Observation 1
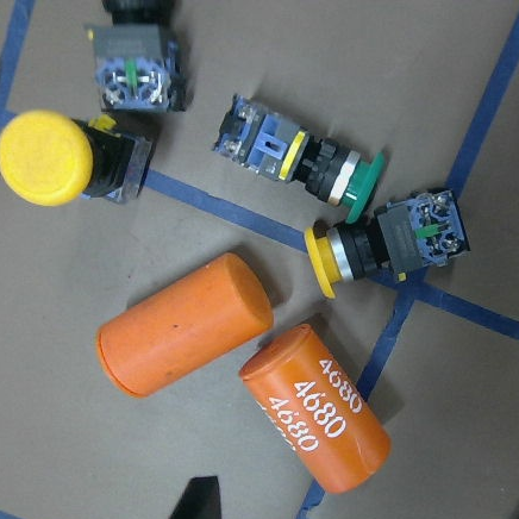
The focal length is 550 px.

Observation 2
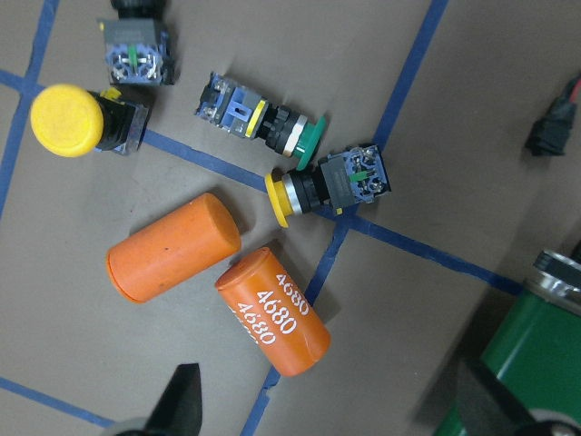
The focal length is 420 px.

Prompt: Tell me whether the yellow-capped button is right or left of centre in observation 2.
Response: Left.

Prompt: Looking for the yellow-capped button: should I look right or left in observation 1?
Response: Left.

